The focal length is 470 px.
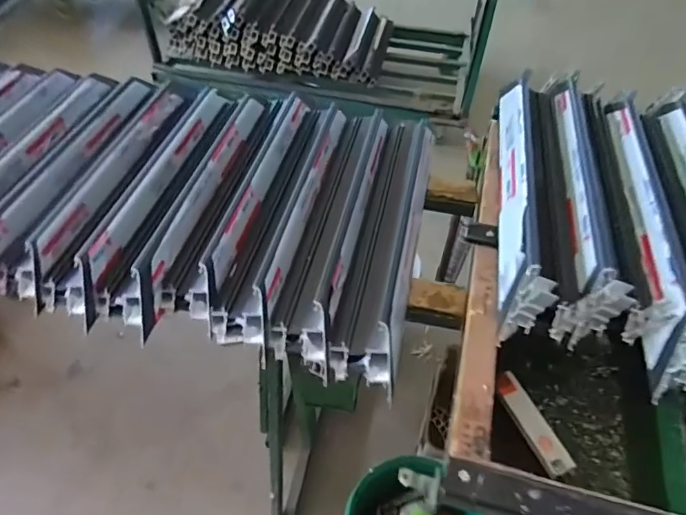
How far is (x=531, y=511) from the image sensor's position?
449mm

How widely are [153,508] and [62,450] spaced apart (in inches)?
13.29

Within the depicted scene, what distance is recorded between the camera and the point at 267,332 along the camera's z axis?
0.606 m

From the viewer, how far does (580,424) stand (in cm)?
66.9

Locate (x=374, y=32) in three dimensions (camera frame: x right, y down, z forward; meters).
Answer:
(0.141, -1.012, 2.119)

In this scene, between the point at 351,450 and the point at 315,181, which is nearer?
the point at 315,181

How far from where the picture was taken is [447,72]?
236.0 centimetres

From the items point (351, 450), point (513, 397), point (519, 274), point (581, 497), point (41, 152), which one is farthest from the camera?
point (351, 450)

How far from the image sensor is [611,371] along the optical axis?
71.9 cm

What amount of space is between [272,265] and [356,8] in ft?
6.157

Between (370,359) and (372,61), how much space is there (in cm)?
173.6

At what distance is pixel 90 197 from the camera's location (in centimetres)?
72.7

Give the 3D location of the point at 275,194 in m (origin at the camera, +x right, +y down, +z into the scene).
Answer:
(-0.111, -0.103, 0.768)

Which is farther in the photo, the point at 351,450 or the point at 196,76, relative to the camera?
the point at 196,76

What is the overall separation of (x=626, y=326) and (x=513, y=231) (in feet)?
0.560

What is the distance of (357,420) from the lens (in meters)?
1.331

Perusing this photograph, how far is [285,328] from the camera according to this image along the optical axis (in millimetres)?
606

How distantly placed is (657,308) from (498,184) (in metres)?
0.282

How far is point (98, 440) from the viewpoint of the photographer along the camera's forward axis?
4.446 feet

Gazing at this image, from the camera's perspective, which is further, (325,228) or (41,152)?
(41,152)

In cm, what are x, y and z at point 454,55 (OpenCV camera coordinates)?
(55.8, -101.0, 236.0)

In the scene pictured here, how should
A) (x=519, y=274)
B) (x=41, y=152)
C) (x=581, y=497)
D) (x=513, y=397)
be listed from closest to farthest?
(x=581, y=497)
(x=519, y=274)
(x=513, y=397)
(x=41, y=152)

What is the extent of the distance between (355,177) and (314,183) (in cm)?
6.7
